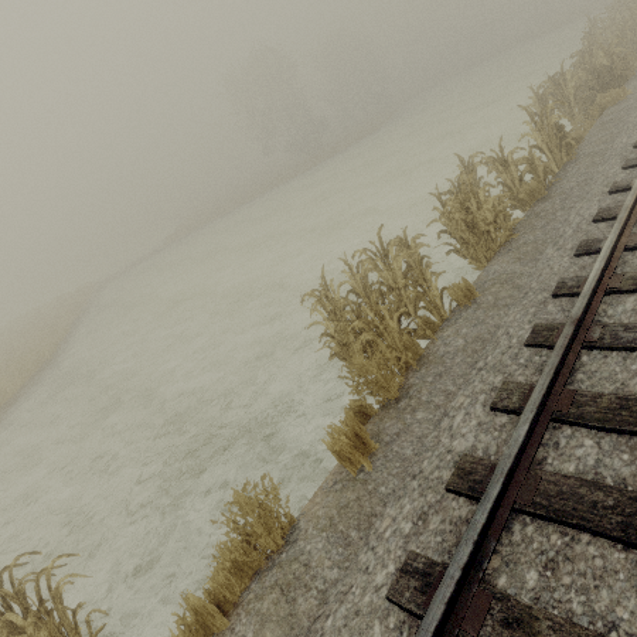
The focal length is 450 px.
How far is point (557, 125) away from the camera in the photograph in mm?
10602

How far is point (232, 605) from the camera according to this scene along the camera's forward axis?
441 centimetres

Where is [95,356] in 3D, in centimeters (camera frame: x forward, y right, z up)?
(1726, -879, -143)

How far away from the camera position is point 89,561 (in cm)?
701

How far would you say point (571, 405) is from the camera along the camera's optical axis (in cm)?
428

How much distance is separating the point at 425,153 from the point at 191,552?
21280 mm

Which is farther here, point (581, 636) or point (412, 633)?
point (412, 633)

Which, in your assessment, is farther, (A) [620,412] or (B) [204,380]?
(B) [204,380]

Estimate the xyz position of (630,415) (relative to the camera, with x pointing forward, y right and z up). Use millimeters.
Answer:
(3954, 2441, -733)

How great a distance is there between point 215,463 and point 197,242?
90.6ft

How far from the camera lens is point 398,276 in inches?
322

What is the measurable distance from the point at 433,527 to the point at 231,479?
13.4 ft

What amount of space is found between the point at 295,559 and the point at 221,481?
10.3 feet

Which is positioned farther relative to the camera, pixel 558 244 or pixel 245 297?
pixel 245 297

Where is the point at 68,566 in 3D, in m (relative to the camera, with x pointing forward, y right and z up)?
(7.12, -3.89, -3.80)

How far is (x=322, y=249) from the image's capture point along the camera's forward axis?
16121 mm

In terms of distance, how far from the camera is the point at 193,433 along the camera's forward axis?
29.2ft

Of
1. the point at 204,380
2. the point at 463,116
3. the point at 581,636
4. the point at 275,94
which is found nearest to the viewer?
the point at 581,636

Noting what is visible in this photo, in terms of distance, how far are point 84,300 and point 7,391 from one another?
15.1 m

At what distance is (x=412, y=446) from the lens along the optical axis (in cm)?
498

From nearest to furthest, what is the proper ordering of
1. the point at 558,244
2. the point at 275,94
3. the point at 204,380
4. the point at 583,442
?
the point at 583,442 < the point at 558,244 < the point at 204,380 < the point at 275,94
